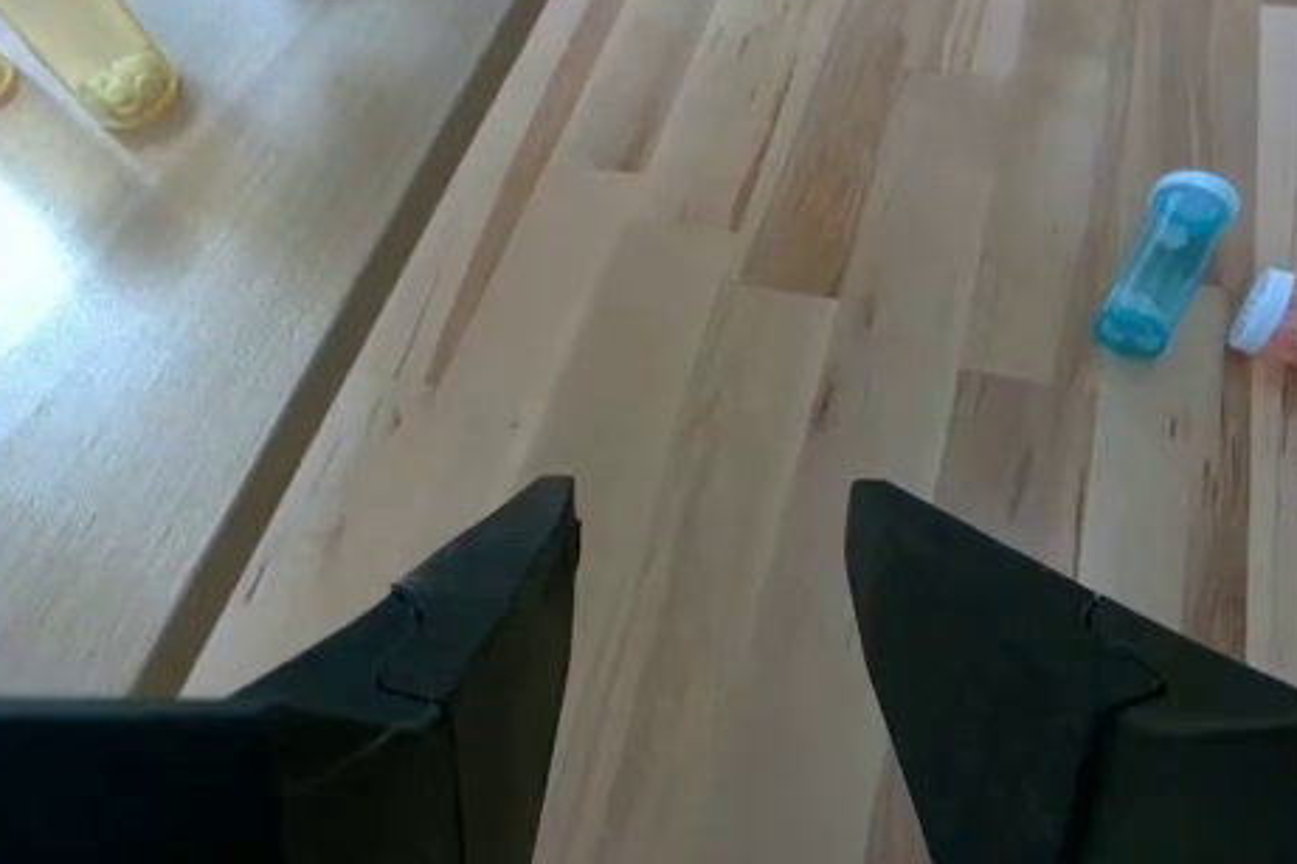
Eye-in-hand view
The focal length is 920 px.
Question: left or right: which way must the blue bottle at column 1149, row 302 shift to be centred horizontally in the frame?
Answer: left

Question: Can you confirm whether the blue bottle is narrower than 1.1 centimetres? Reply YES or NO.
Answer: NO

